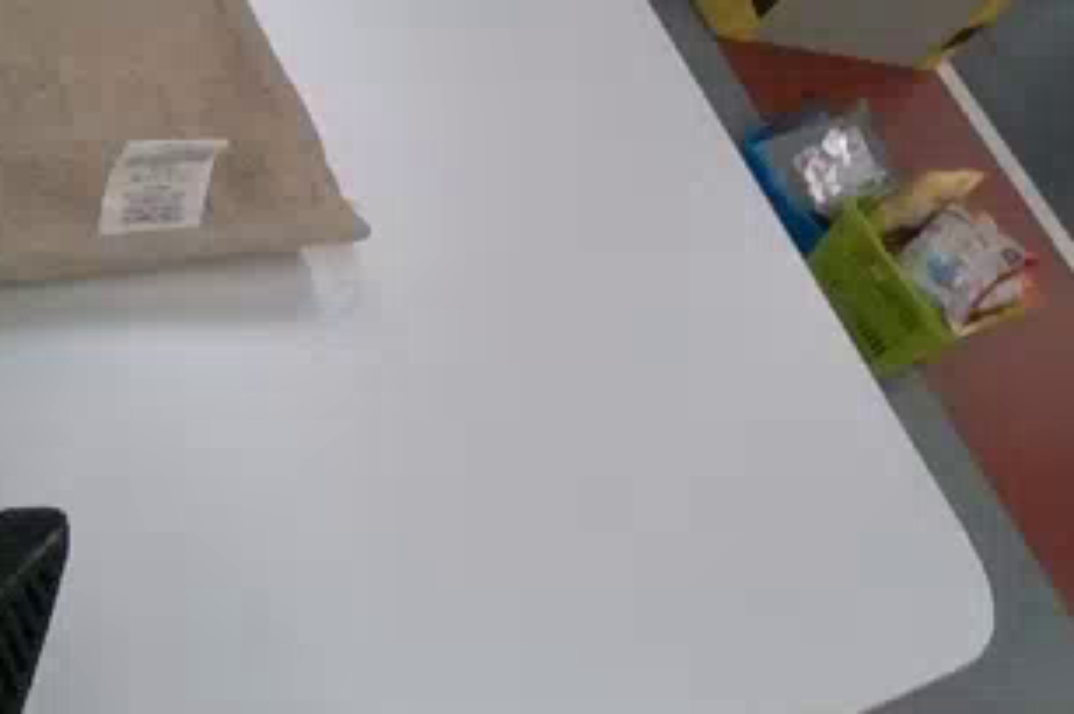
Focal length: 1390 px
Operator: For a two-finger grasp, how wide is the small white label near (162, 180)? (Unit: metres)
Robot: It measures about 0.026 m.
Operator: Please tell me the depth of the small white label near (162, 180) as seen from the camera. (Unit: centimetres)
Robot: I'd say 35.0 cm.
